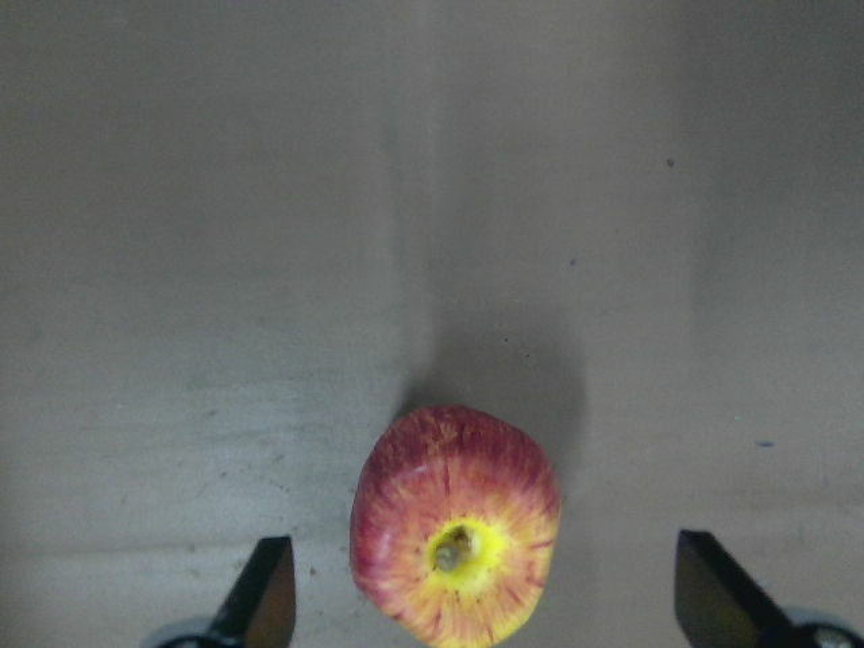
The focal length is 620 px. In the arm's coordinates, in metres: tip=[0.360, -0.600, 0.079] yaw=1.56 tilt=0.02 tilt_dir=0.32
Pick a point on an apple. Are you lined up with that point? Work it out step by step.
Apple: at (456, 509)
Spot straight below the gripper: (478, 529)
Gap right in the picture ≈ -0.006 m
Gap up in the picture ≈ 0.006 m
Picture right, in the arm's axes = (cos(yaw), sin(yaw)) = (cos(1.56), sin(1.56)) = (0.011, 1.000)
Picture up, in the arm's axes = (-sin(yaw), cos(yaw)) = (-1.000, 0.011)
Move = gap right × picture right + gap up × picture up = -0.006 × (0.011, 1.000) + 0.006 × (-1.000, 0.011) = (-0.006, -0.006) m
New position = tip + move = (0.360, -0.600) + (-0.006, -0.006) = (0.354, -0.606) m
Length of the move = √((-0.006)² + (-0.006)²) = 0.008 m
Lined up (within 0.02 m)? 0.008 < 0.02, so yes
